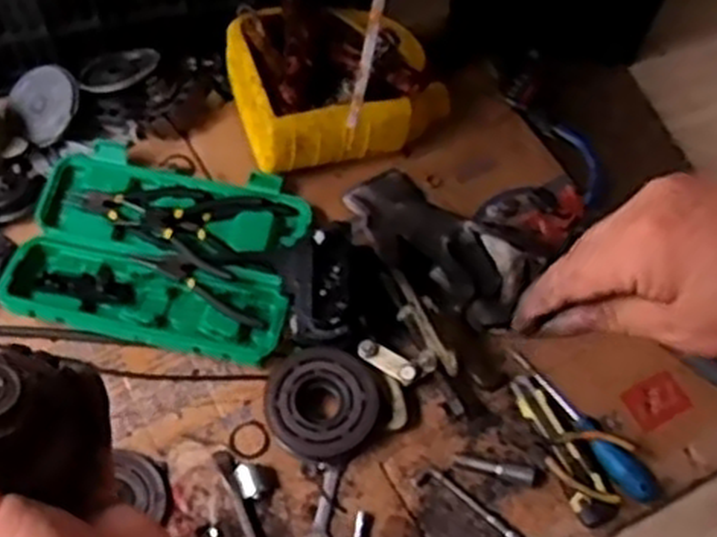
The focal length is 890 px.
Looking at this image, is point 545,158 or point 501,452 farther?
point 545,158

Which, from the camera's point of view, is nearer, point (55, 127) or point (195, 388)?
point (195, 388)

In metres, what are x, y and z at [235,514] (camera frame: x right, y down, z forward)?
(-0.120, 0.241, 0.844)

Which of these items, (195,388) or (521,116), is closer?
(195,388)

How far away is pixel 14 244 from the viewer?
97.0cm

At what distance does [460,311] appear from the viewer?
950mm

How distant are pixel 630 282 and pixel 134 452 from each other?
0.609 metres

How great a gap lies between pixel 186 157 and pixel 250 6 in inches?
7.47

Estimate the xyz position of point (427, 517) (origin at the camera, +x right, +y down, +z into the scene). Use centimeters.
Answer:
(6.7, 24.5, 86.3)

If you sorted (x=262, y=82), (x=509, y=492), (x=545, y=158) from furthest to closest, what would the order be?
(x=545, y=158) → (x=262, y=82) → (x=509, y=492)

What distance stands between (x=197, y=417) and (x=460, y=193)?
15.95 inches

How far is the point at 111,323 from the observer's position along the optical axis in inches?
35.30

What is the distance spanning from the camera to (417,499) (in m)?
0.870

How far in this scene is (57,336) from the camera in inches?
35.34

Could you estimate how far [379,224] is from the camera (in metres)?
0.975

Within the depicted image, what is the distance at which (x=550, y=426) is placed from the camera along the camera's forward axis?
907 millimetres

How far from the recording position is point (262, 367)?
0.914 m

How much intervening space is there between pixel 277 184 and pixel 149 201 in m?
0.144

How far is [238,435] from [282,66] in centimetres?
40.1

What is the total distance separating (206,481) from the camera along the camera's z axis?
2.813ft

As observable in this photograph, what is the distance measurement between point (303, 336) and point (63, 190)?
33.2cm

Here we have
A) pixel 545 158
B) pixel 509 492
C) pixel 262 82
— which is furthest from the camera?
pixel 545 158

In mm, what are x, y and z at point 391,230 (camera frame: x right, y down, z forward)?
(35, -40, 961)
